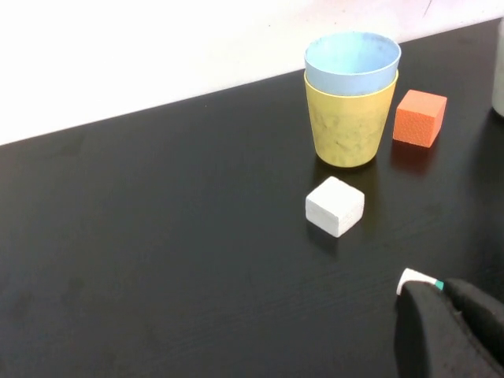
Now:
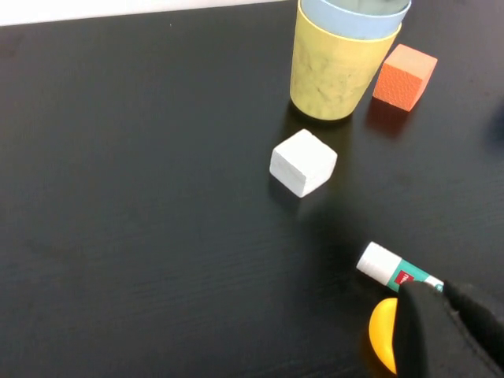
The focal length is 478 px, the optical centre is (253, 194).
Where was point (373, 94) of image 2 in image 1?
[393, 137]
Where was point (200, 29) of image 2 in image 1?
[231, 105]
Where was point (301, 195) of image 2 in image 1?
[337, 235]
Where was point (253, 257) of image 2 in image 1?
[300, 295]
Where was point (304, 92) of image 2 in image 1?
[325, 146]
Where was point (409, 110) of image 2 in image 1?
[429, 146]
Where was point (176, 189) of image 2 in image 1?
[225, 244]
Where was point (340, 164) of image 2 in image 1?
[371, 203]
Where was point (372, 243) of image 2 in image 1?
[406, 269]
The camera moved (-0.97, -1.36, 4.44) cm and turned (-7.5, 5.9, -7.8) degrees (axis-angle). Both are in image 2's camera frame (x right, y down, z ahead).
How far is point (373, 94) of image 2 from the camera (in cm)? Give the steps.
In image 1: (393, 137)
Lens distortion: small
With the camera's turn undone = (393, 137) rotated by (7.5, -5.9, 7.8) degrees = (354, 91)
Shift in x = 354 - 373 = -19 px
Pixels from centre = 354 - 253 = 101 px
Depth = (focal length · move right - pixels from centre · move ahead) / shift = (478 · (-0.97) - 101 · 4.44) / (-19) = (-463.66 - 448.44) / (-19) = -912.1 / (-19) = 48.0 cm
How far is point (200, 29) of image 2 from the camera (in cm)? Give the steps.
In image 1: (231, 105)
Lens distortion: small
With the camera's turn undone = (231, 105) rotated by (7.5, -5.9, 7.8) degrees = (197, 32)
Shift in x = 197 - 200 = -3 px, too small to triangulate
Depth ≈ 53.5 cm
